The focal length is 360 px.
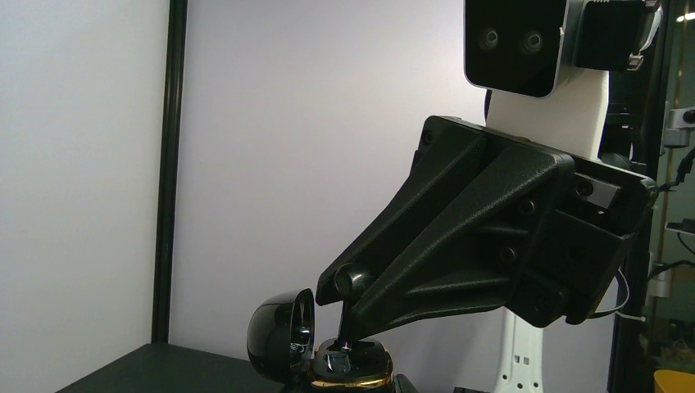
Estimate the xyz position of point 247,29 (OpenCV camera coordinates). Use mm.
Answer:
(-245, -404, 846)

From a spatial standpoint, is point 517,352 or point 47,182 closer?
point 517,352

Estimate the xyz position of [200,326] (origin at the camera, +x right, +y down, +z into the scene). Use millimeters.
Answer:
(-371, 314, 876)

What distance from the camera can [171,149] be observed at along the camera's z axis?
0.87m

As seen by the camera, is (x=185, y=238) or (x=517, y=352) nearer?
(x=517, y=352)

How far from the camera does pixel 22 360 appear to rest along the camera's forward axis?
60.2 centimetres

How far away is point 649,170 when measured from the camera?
635mm

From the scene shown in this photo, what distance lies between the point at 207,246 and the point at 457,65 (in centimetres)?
70.8

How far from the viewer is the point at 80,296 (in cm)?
69.2

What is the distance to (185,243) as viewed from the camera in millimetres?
885

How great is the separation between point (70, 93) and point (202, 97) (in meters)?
0.28

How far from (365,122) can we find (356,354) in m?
0.71

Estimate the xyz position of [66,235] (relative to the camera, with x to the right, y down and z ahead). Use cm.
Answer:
(-52.5, 6.7, 65.2)

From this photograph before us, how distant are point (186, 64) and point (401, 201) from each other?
0.92 meters

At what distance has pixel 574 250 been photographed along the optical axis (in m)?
0.14

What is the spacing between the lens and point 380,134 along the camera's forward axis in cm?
77.7

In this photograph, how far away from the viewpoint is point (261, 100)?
0.84 m

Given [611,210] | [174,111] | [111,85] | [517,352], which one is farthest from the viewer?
[174,111]

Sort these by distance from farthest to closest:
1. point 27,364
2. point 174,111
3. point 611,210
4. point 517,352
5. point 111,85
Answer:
point 174,111 > point 111,85 > point 27,364 > point 517,352 > point 611,210

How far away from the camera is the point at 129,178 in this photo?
2.562 ft

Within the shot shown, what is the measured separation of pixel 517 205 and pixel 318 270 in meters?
0.70

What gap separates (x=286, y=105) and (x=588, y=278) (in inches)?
30.32

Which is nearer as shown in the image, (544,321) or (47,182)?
(544,321)
